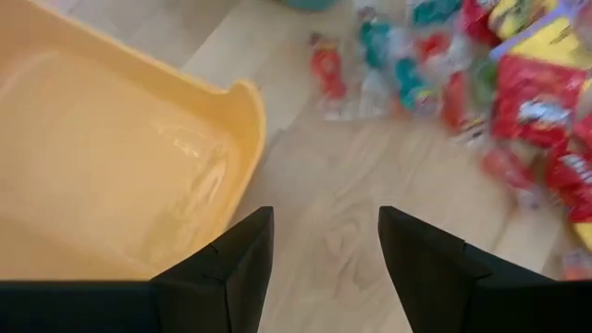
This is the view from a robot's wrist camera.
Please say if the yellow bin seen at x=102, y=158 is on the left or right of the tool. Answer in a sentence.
The side of the gripper that the yellow bin seen at x=102, y=158 is on is the left.
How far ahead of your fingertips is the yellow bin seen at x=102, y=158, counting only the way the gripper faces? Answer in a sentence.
To be level with the yellow bin seen at x=102, y=158, the gripper must still advance 100 millimeters.
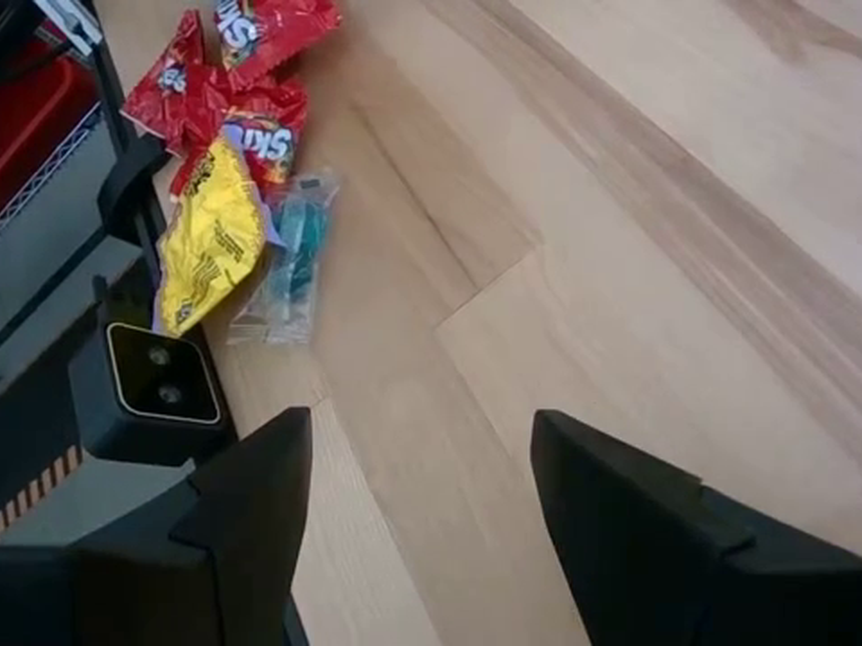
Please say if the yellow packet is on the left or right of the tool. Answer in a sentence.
The side of the gripper that the yellow packet is on is the left.
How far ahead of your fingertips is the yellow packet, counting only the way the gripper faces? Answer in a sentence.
To be level with the yellow packet, the gripper must still advance 142 millimeters.
